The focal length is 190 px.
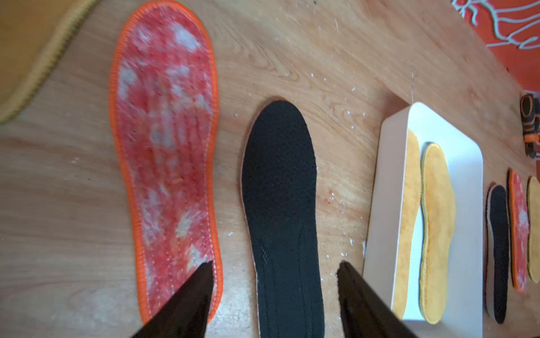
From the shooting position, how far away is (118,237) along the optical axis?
0.132 meters

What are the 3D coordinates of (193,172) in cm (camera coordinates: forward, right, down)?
(15.3, -6.4, 0.7)

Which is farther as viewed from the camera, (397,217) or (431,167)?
(431,167)

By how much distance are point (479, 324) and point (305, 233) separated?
27.5 cm

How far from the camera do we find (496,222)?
37.3 centimetres

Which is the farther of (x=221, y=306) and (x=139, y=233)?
(x=221, y=306)

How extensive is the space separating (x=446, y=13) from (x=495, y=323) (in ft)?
1.835

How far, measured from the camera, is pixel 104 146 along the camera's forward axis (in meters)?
0.133

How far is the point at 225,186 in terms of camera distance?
0.168m

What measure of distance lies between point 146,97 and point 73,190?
7.5 centimetres

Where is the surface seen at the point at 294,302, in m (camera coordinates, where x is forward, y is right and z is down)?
(0.182, 0.021, 0.126)

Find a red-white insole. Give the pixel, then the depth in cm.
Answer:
(163,151), 14.5 cm

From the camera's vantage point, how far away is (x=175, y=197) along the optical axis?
0.482ft

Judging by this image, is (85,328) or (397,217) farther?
(397,217)

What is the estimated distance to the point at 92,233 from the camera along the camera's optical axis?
0.414 ft

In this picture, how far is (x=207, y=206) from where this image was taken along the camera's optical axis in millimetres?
156

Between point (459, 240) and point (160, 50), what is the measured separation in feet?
1.425

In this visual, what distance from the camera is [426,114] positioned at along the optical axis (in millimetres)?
247
